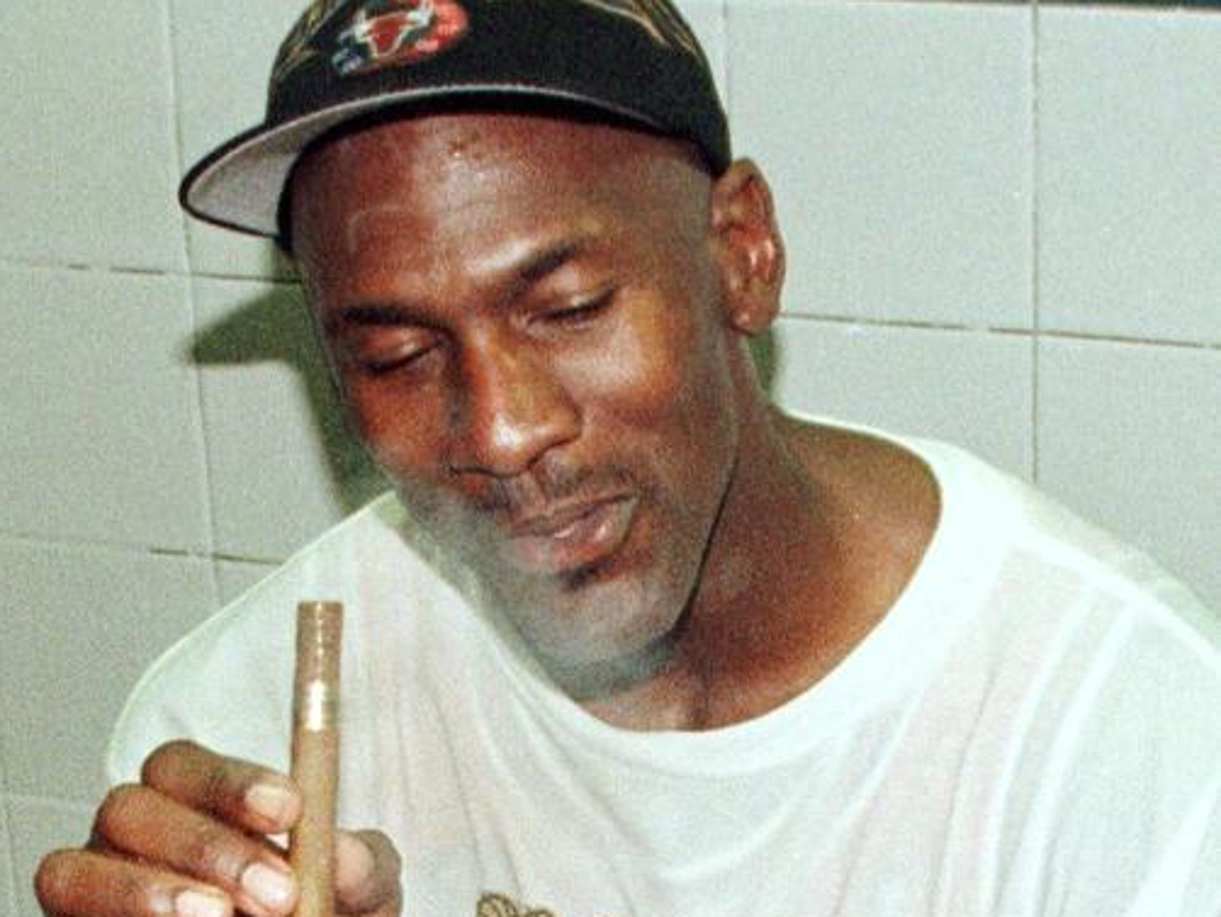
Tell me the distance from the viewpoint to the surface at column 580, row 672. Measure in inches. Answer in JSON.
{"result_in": 77.2}
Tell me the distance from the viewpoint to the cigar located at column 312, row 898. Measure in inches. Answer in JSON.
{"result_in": 68.2}
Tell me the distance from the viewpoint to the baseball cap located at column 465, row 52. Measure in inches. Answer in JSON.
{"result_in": 70.4}
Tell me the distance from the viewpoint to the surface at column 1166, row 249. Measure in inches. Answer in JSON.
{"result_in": 81.8}
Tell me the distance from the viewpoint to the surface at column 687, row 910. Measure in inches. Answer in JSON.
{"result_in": 77.0}
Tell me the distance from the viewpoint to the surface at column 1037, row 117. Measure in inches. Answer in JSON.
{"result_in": 81.8}
